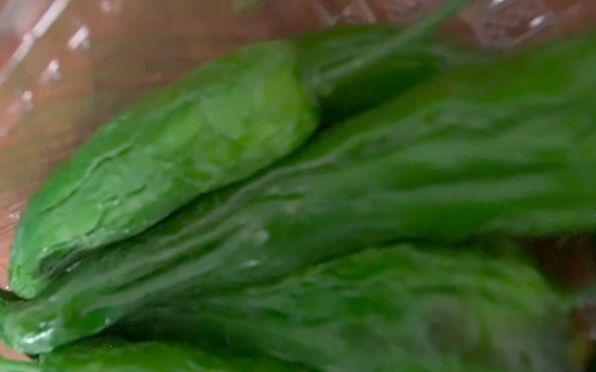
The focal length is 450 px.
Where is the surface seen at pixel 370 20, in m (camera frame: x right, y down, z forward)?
(0.012, -0.027, 0.086)

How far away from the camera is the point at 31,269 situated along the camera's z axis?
0.084 meters

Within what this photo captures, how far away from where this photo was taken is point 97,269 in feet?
0.265

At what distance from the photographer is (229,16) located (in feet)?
0.297

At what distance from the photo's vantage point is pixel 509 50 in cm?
8.4

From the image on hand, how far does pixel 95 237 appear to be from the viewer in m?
0.080

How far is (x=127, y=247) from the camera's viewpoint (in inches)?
3.16

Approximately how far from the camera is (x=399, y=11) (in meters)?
0.085

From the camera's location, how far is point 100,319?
80 mm

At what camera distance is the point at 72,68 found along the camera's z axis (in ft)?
0.332
